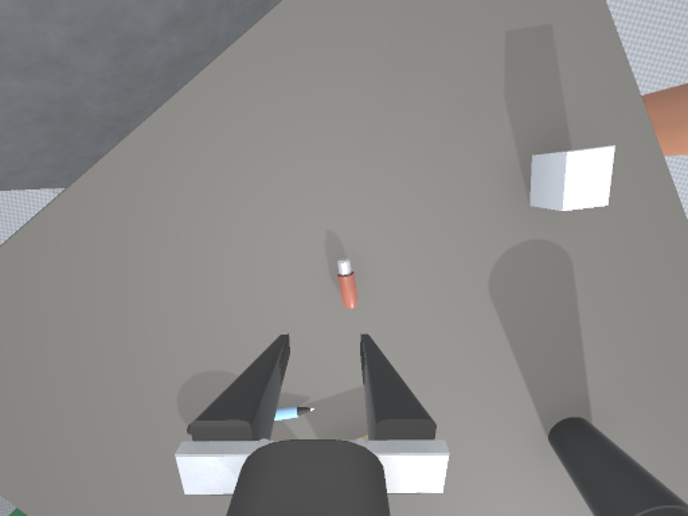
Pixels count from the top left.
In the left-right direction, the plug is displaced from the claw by 0.6 inches to the right.
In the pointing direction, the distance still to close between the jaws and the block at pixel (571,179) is 2.3 inches.
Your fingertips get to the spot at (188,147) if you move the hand 4.6 inches to the left, 4.7 inches up and 4.1 inches forward.
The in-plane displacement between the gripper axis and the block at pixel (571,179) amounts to 6.9 inches to the right and 3.8 inches up.
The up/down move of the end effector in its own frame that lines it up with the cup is 5.9 inches down.
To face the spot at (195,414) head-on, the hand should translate 5.9 inches to the left and 6.1 inches down.
